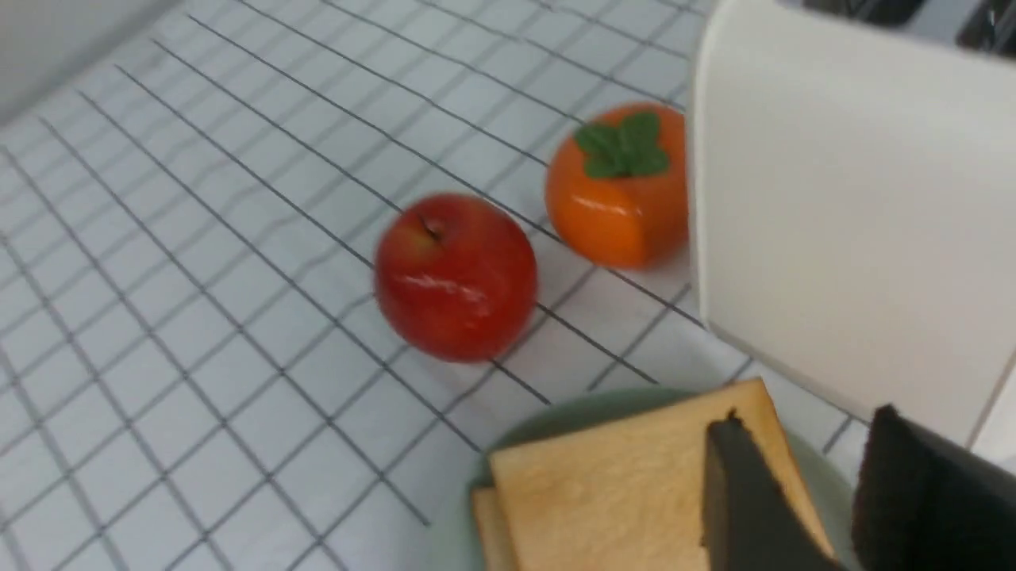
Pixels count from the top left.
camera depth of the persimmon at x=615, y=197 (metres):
0.35
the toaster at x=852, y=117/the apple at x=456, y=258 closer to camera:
toaster
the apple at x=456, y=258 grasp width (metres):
0.08
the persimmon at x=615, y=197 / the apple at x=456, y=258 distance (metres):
0.08
